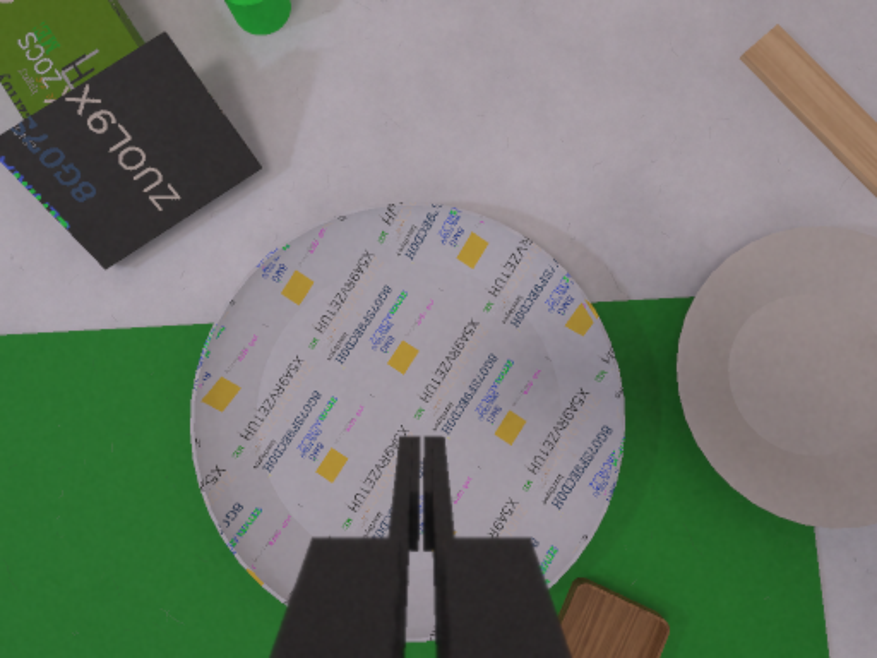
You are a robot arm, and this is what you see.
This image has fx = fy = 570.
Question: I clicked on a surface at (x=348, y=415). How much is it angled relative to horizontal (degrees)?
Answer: 0 degrees

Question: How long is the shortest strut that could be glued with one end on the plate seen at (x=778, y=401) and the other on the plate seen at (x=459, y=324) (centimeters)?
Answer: 3 centimeters

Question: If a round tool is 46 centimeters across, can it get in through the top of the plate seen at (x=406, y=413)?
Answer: no

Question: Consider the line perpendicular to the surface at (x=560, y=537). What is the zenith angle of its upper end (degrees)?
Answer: 30 degrees

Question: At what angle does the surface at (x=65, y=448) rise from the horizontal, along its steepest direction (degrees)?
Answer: 0 degrees

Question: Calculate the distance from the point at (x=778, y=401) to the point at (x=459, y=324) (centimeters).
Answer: 17 centimeters

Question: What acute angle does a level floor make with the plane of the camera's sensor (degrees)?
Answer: 6 degrees

